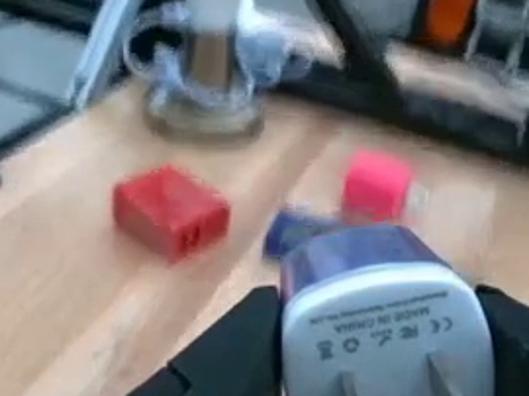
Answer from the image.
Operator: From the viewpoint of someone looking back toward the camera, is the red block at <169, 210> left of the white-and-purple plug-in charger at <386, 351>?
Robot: No.
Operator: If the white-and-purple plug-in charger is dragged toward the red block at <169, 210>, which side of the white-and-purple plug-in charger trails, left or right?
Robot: Right.
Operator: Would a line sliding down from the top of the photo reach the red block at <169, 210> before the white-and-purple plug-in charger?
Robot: Yes.
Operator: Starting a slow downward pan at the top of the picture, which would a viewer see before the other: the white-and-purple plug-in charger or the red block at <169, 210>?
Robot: The red block.
